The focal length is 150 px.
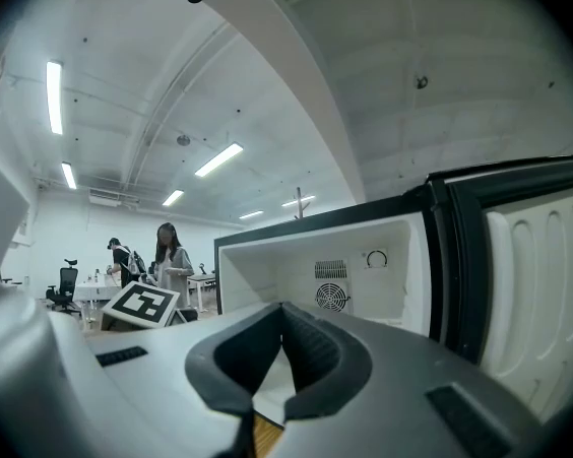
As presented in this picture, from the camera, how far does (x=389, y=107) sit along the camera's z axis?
207.2cm

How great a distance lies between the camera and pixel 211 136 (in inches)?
103.25

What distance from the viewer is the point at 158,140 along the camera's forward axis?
7.515 feet

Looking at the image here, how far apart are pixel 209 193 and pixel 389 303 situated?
5.70 m

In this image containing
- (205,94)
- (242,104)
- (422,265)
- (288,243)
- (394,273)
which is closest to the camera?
(422,265)

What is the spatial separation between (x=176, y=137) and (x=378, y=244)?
12.010ft

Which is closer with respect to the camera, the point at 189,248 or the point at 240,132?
the point at 240,132

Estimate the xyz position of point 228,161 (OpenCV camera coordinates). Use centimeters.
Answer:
(-146.4, -169.4, 354.8)

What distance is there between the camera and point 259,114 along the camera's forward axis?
2.31 meters

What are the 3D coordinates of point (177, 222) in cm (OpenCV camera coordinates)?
(-386.7, -21.9, 475.4)

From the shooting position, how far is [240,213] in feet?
19.93

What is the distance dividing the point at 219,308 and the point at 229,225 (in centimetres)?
620.0

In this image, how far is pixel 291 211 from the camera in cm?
574.9

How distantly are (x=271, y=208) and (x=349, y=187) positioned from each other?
4.24m

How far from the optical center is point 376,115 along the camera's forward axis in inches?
90.71

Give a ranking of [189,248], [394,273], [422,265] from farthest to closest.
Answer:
[189,248] → [394,273] → [422,265]

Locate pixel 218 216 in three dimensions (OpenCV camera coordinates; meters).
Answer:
(-2.594, -0.471, 5.596)

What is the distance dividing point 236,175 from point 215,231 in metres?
2.63

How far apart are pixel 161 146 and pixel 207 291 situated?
4.17m

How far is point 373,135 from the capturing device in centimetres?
283.6

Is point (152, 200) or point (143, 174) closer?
point (143, 174)

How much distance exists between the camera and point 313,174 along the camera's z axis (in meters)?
4.63

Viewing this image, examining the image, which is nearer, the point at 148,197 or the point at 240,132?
the point at 240,132
